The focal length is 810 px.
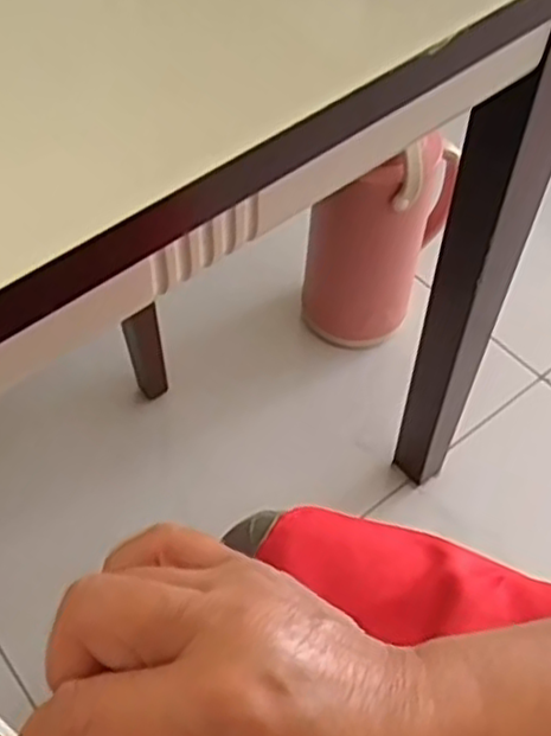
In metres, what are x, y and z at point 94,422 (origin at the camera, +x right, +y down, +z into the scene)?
(-0.253, 0.076, 1.119)

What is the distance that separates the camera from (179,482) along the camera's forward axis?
1.128 m

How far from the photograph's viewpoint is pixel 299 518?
0.518 metres

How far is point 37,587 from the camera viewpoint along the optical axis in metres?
1.028

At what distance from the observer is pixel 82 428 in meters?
1.114

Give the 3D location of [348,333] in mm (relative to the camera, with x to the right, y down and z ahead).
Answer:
(107, -50, 1187)

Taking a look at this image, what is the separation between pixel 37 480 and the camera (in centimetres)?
108.9

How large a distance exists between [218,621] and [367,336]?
99.3 centimetres

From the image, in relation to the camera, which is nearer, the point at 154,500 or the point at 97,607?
the point at 97,607

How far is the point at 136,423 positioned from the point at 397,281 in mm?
408

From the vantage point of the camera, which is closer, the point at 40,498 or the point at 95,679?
the point at 95,679

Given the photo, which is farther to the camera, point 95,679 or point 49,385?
point 49,385

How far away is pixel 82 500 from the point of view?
109.8cm

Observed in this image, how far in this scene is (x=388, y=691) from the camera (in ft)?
0.721

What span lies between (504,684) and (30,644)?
34.00 inches

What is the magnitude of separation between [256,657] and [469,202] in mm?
543

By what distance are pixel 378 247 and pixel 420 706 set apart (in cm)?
85.6

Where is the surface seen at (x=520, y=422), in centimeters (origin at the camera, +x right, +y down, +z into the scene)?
(33.7, 7.5, 113.0)

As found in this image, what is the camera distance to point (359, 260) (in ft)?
3.476

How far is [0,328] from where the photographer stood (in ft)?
0.954
